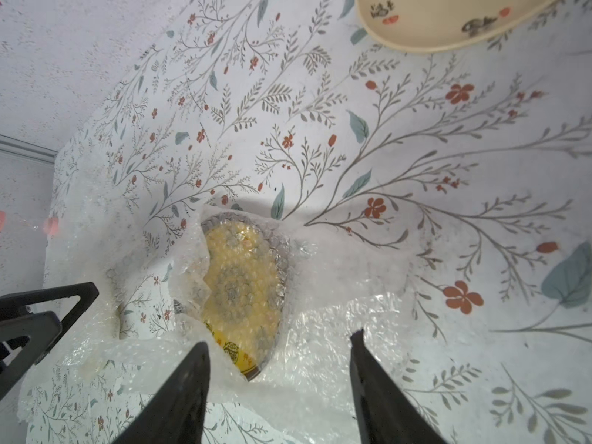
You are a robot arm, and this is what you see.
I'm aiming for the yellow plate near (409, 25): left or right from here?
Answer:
right
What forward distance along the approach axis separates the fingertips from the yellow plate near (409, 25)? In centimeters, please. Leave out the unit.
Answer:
17.5
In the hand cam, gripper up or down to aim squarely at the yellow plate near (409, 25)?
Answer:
up
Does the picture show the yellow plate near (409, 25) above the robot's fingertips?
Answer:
yes
